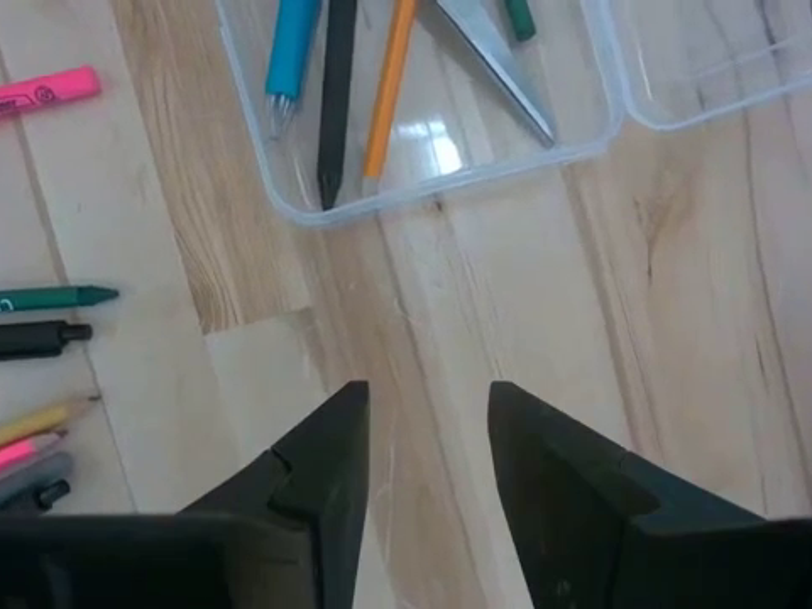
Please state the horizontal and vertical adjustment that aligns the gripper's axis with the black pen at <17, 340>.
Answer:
Left 146 millimetres / down 26 millimetres
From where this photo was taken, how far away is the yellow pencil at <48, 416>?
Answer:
209 millimetres
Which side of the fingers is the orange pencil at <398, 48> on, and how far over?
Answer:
Left 4 millimetres
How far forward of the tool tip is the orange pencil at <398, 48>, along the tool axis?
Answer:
138 millimetres
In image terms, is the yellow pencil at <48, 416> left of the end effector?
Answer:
Yes
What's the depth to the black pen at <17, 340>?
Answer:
203 millimetres
